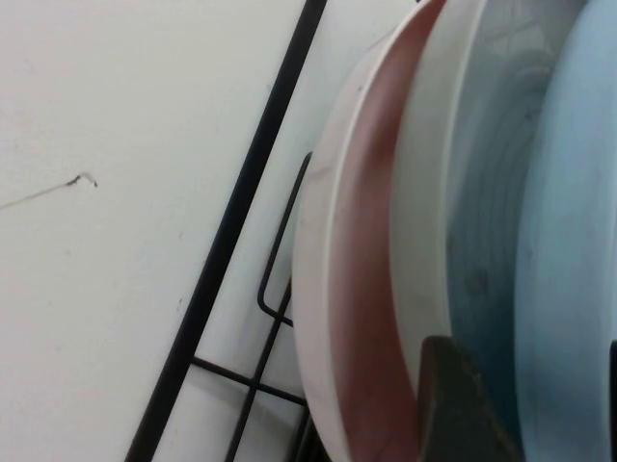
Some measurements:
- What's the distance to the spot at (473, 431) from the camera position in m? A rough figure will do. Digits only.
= 0.08
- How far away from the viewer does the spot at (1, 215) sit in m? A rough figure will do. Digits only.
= 0.19
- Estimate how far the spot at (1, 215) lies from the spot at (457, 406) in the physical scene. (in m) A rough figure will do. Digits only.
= 0.16
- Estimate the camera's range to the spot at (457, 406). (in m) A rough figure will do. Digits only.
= 0.09
